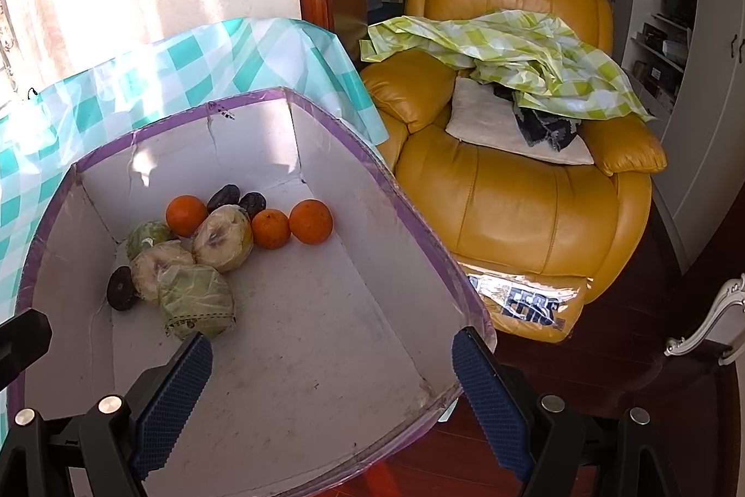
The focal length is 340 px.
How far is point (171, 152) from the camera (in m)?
0.309
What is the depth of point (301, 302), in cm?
27.4
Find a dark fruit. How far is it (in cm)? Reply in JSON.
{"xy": [123, 296], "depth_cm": 26.2}
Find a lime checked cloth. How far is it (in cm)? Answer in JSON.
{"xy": [524, 51], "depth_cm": 71.7}
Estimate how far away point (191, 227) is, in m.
0.312
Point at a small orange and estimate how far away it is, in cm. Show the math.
Position in the image: (311, 217)
Endpoints: (311, 199), (311, 244)
Size in the image = 244 − 199 = 45 px
True size ≈ 4.1 cm
Depth = focal length × true size / size in the image = 340 × 4.1 / 45 = 31.0 cm
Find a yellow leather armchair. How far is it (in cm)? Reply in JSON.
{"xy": [552, 232], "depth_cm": 68.0}
